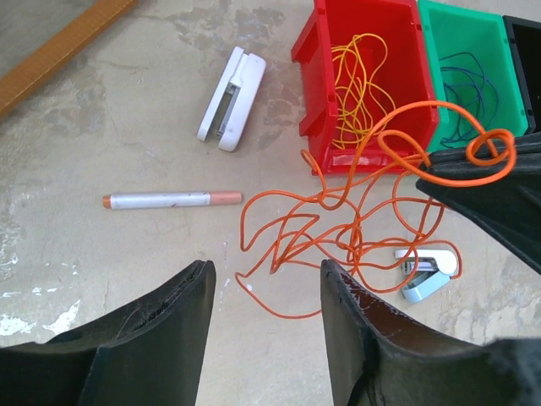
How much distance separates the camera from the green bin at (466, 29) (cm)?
It's about 41.4 centimeters away.

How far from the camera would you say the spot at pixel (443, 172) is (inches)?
Looks like 5.6 inches.

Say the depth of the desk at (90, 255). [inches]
The desk at (90, 255) sits about 12.4 inches away.

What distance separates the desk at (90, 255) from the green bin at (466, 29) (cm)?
I'd say 46.6 centimeters.

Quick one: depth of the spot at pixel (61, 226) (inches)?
Maybe 12.4 inches.

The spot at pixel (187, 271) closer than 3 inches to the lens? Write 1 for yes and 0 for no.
0

